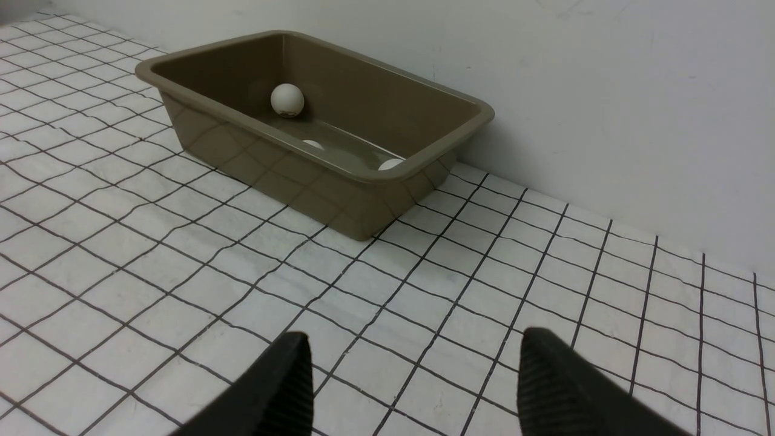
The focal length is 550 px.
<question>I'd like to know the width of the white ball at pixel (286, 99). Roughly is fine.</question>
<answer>Close to 4 centimetres.</answer>
